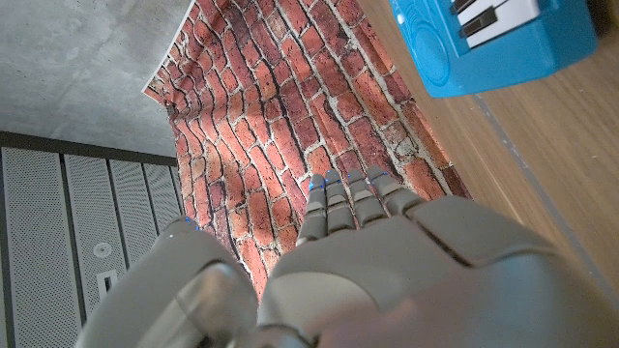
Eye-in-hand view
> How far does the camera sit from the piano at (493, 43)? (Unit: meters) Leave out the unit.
0.155
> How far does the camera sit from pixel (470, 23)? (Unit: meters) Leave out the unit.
0.169
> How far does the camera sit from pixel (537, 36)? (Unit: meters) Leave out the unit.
0.128
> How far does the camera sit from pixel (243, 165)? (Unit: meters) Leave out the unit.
0.780
